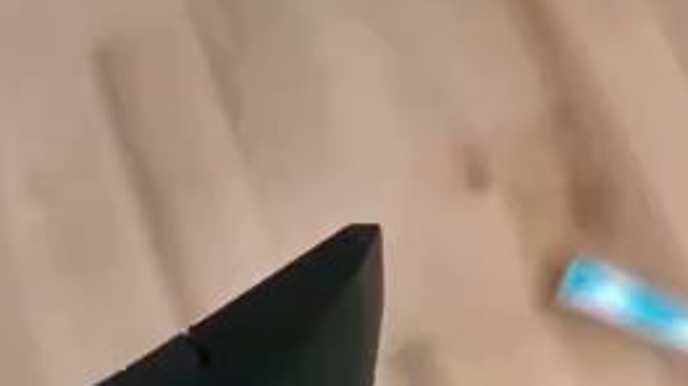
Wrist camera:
How far apart, point to point, are the spot at pixel (374, 32) and the blue handle seen at (660, 316)? about 15.7 cm
How far apart, point to point, are the spot at pixel (263, 56) and the spot at pixel (358, 64)? about 3.7 cm
How far apart, point to point, are the spot at pixel (600, 305) and the spot at pixel (644, 156)? about 6.2 cm
